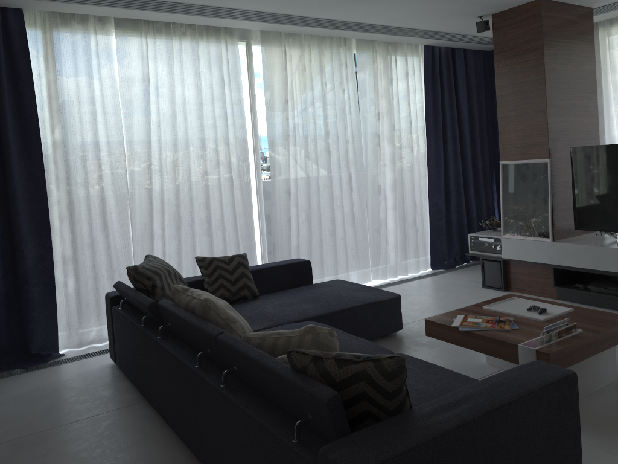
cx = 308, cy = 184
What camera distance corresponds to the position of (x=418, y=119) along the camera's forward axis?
19.8ft

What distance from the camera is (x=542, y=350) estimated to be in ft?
8.25

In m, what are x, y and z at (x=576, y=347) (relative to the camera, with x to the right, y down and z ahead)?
(1.29, 0.79, 2.58)

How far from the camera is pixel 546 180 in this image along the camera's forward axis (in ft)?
14.9

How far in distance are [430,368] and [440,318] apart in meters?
0.69

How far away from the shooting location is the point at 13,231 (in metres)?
3.81

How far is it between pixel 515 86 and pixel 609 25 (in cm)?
164

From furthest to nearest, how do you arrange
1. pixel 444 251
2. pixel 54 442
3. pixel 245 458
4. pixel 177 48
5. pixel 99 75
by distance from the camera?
pixel 444 251 → pixel 177 48 → pixel 99 75 → pixel 54 442 → pixel 245 458

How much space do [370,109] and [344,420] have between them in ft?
14.4

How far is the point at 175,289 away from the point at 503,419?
5.80 ft

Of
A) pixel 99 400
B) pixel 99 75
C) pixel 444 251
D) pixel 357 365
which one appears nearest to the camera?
pixel 357 365

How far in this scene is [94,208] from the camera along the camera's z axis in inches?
165

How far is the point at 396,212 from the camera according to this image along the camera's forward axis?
577 cm

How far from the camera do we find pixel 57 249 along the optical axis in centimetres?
405

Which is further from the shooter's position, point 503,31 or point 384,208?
point 384,208

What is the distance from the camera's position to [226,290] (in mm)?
3860

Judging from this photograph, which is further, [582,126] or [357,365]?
[582,126]

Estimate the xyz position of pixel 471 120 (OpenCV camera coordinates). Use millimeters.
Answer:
(1973, -774, 6467)

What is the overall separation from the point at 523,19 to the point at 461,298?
2.51 m

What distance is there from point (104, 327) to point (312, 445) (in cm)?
308

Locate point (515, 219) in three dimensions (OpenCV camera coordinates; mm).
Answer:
(1859, 317, 4794)

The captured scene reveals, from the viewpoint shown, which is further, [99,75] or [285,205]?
[285,205]

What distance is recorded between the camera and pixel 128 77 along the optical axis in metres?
4.32
